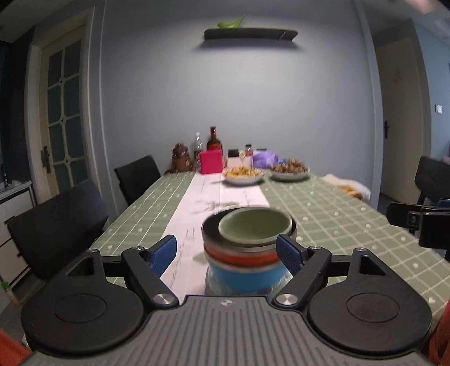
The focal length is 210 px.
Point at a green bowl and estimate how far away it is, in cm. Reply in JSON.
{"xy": [247, 225], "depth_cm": 30.1}
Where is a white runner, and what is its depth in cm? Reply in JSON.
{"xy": [207, 196], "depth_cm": 77.5}
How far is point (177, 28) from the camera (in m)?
1.074
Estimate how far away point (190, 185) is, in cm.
93.1
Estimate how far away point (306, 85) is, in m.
1.225
